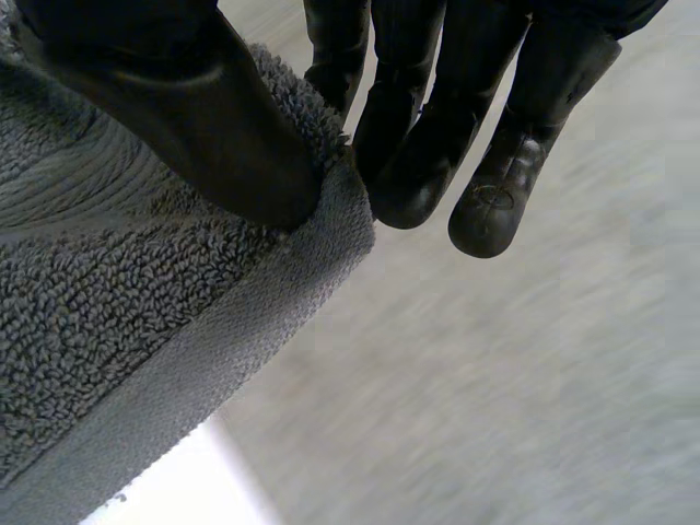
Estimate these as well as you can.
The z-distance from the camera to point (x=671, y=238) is fifty-four centimetres.
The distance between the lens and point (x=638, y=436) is fifty-six centimetres.
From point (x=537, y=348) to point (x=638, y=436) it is seventeen centimetres.
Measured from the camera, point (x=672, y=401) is fifty-five centimetres away.
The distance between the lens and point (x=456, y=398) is fifty-eight centimetres.
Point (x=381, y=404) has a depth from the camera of fifty-nine centimetres.
